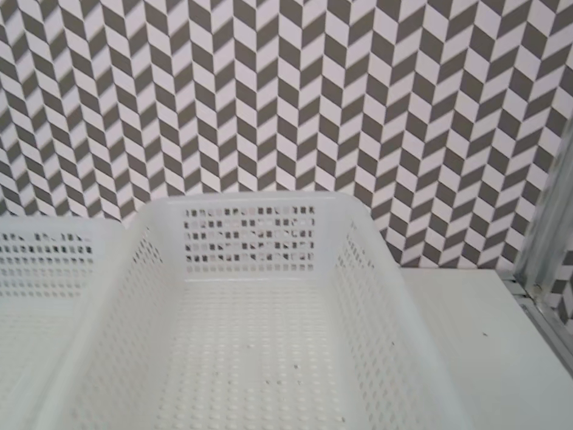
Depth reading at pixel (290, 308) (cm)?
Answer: 49.5
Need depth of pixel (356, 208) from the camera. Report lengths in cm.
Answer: 48.2
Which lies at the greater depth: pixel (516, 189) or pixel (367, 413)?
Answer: pixel (516, 189)
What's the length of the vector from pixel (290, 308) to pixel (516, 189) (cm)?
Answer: 28.7
